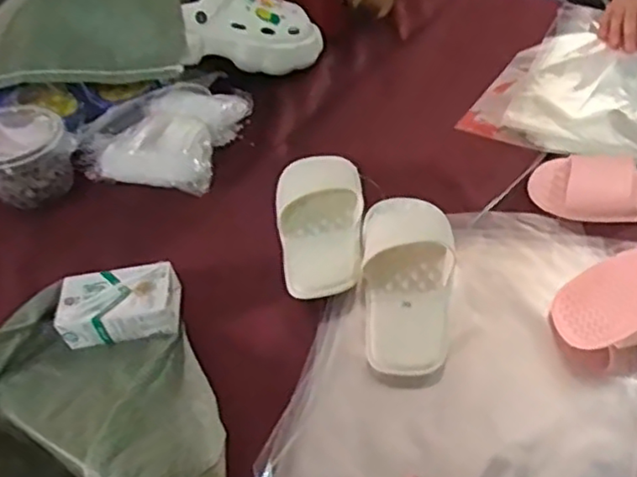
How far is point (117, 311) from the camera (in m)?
0.663
